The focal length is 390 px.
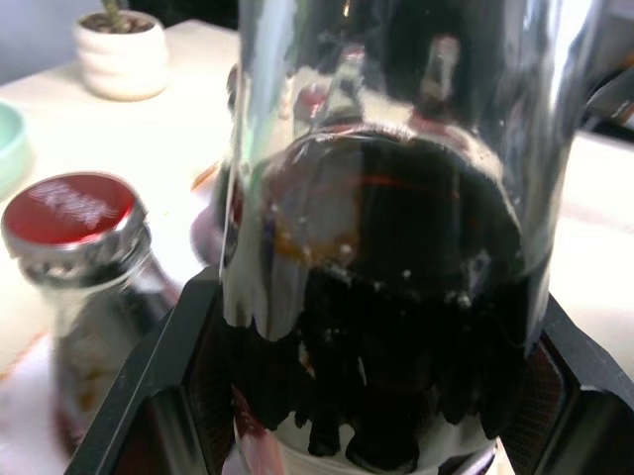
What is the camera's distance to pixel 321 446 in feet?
0.201

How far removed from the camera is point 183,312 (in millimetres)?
73

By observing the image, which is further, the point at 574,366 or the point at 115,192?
the point at 115,192

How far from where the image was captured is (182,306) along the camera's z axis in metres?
0.075

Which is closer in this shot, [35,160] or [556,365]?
[556,365]

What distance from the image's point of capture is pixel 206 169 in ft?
1.356

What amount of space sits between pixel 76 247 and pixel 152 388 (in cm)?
4.6

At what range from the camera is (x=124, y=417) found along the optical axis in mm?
55

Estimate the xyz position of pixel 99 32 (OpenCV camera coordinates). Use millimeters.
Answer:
(-259, -248, 462)

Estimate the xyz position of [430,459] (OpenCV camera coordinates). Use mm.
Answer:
(18, 35, 61)

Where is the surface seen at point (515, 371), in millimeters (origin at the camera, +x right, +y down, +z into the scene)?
(31, 21, 61)

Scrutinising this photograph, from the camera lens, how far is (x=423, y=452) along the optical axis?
0.061 m

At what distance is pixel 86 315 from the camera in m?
0.105

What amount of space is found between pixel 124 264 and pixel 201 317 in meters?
0.037

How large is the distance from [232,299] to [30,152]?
428 mm

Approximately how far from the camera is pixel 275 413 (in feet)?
0.205

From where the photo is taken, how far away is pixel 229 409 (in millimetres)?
72

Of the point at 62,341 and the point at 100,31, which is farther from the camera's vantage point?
the point at 100,31

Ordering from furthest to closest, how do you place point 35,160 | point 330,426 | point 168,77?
point 168,77 > point 35,160 > point 330,426

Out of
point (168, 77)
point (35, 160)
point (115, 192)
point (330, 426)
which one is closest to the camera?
point (330, 426)

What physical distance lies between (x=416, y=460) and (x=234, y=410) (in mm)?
33

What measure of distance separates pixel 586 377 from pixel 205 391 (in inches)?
2.34
